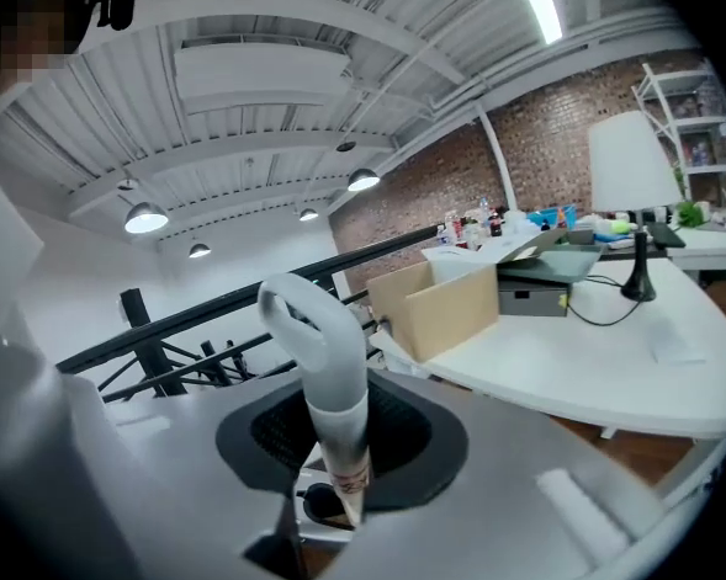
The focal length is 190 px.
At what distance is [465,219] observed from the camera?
1328 mm

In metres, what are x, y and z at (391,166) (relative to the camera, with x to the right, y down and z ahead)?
(0.628, -2.544, 3.409)

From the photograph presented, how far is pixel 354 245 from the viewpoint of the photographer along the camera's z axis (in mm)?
5631

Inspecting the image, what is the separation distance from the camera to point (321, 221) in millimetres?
6079

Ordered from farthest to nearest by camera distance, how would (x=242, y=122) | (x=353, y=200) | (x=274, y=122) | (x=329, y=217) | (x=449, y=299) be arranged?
(x=329, y=217) → (x=353, y=200) → (x=274, y=122) → (x=242, y=122) → (x=449, y=299)

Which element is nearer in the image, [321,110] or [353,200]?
[321,110]

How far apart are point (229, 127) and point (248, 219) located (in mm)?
3700

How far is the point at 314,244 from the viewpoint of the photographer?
235.62 inches

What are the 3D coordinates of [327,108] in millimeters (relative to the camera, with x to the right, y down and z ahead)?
(-441, -2446, 1845)

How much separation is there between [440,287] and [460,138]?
330.9 centimetres

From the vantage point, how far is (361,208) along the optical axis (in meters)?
4.712

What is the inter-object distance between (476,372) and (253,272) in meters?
5.799

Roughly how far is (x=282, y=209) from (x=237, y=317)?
359.5 centimetres

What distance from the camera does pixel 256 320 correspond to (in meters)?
5.068

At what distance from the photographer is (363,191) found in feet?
14.539

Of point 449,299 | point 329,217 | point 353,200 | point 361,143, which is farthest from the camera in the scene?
point 329,217

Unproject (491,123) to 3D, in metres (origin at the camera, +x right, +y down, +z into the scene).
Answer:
(1.873, -2.277, 1.781)

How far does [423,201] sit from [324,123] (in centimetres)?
219.7

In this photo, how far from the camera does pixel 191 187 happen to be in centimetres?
225.2

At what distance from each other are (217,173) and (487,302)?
3.853 m

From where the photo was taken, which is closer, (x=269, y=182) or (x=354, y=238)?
(x=269, y=182)

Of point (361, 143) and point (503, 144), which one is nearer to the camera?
point (503, 144)

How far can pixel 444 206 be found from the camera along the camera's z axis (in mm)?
2974
